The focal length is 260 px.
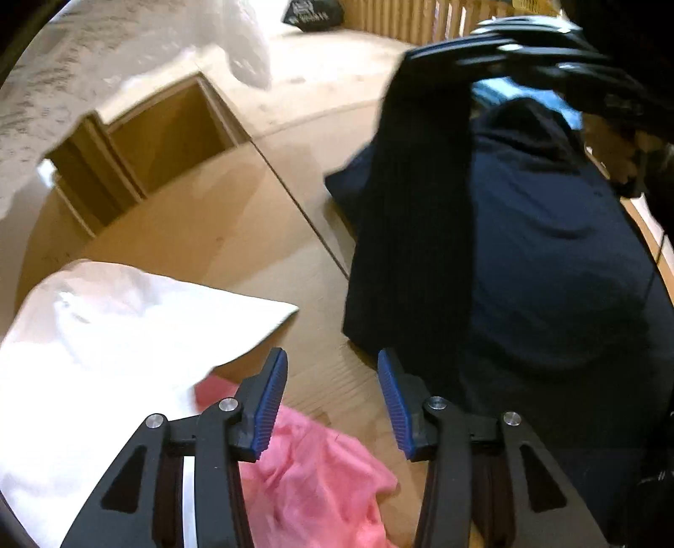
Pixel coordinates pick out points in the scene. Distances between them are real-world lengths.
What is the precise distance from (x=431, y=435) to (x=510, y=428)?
2.7 cm

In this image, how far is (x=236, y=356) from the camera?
173 mm

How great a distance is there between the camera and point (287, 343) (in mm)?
181

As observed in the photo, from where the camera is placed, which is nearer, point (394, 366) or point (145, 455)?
point (145, 455)

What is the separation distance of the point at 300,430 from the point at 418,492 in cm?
10.9

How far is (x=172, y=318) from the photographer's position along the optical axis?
18.4 cm

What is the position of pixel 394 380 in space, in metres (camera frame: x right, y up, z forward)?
(0.022, -0.036, 0.090)

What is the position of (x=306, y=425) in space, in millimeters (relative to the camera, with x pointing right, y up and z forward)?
(-19, -95, 156)

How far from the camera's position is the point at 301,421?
0.16 metres

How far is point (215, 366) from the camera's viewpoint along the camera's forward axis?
17.0cm

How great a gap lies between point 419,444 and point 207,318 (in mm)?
175

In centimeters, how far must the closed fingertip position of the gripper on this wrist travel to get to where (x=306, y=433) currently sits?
7.2

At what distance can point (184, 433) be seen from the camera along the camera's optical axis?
0.211ft

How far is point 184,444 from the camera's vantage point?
0.06 meters

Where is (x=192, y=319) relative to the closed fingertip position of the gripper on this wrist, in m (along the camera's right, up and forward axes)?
(-0.113, 0.007, 0.054)

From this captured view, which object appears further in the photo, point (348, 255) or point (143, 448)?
point (348, 255)

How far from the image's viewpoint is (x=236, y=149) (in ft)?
0.89

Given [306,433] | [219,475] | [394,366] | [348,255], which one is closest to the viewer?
[219,475]

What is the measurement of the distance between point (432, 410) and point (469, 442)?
18mm

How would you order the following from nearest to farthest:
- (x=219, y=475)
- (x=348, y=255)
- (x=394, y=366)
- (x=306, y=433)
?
(x=219, y=475)
(x=394, y=366)
(x=306, y=433)
(x=348, y=255)

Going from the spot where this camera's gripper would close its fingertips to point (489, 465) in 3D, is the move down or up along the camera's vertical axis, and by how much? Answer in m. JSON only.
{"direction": "down", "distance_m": 0.023}

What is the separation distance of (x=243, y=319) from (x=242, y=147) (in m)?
0.22

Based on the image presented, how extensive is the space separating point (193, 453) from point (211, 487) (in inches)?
1.13

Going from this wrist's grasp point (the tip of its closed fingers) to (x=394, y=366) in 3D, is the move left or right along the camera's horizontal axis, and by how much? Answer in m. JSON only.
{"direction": "right", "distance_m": 0.024}

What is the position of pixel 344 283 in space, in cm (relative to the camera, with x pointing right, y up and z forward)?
(0.7, 0.1, 20.1)

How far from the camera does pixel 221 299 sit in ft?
0.62
